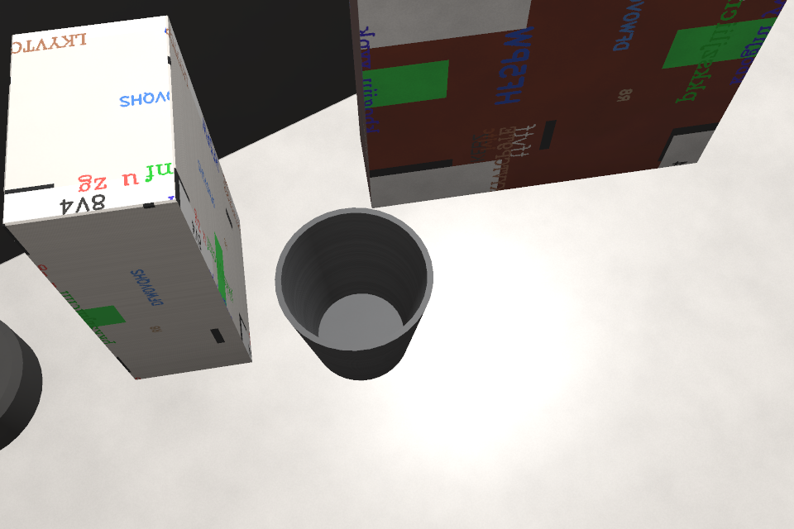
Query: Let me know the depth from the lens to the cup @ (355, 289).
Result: Depth: 487 millimetres.
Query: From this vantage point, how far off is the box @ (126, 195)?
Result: It's about 320 millimetres away.
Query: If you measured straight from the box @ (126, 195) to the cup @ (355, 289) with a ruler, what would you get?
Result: Somewhere around 188 millimetres.
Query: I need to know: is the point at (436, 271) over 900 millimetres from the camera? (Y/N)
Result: N.
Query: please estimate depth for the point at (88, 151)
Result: It's roughly 329 millimetres from the lens.
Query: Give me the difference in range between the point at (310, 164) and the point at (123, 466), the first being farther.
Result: 83 millimetres, approximately.
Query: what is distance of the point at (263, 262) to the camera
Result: Maybe 504 millimetres.
